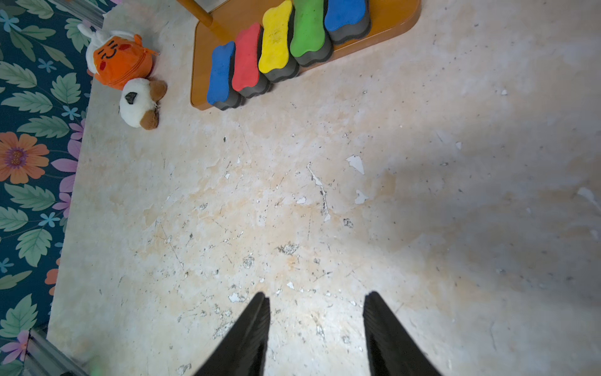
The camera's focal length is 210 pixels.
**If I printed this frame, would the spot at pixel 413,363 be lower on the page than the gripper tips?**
yes

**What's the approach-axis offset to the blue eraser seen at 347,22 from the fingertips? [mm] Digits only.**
153

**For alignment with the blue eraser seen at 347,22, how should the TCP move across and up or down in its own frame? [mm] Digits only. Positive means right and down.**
+30, -122

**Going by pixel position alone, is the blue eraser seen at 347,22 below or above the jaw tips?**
above

